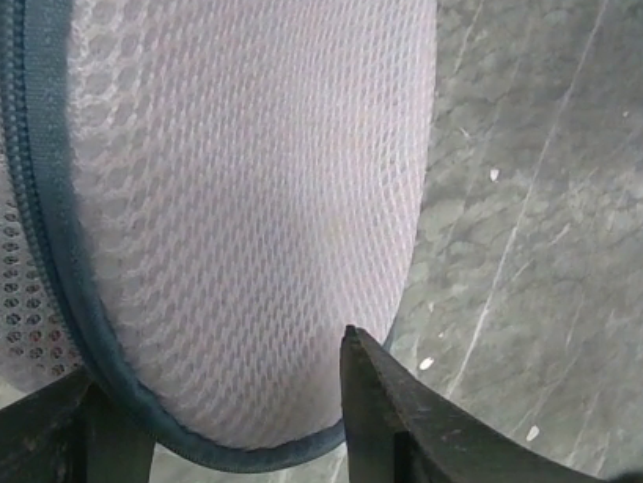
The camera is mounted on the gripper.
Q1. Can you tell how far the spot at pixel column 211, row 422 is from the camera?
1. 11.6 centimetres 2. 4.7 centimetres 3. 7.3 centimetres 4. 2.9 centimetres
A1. 1. 11.6 centimetres

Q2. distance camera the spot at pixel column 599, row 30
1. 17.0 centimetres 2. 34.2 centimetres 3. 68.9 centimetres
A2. 2. 34.2 centimetres

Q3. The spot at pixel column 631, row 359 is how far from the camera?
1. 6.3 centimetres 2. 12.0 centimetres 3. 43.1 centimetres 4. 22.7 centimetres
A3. 3. 43.1 centimetres

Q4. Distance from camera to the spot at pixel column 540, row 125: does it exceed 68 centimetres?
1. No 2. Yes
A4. 1. No

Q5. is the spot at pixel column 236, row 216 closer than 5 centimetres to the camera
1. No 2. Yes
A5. 1. No

